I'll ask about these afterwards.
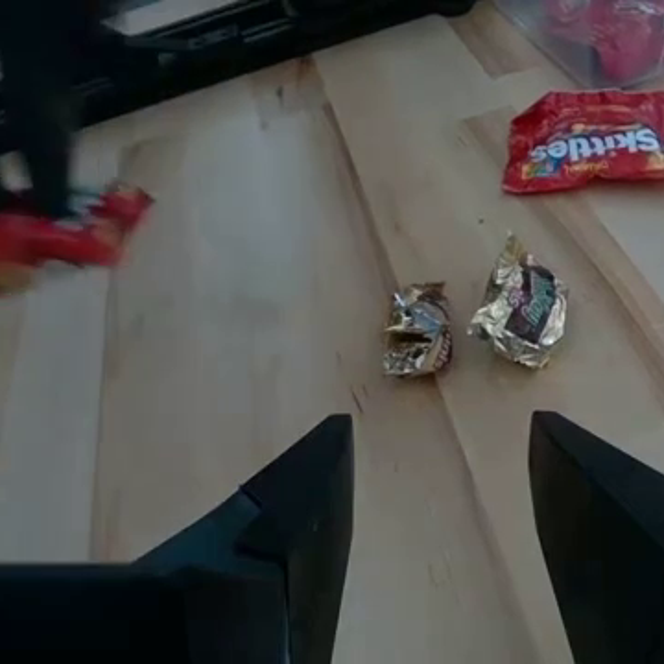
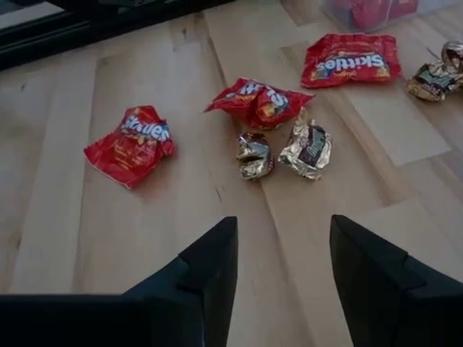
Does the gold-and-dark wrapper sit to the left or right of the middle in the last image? Right
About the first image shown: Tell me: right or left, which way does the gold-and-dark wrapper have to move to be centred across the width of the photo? Left
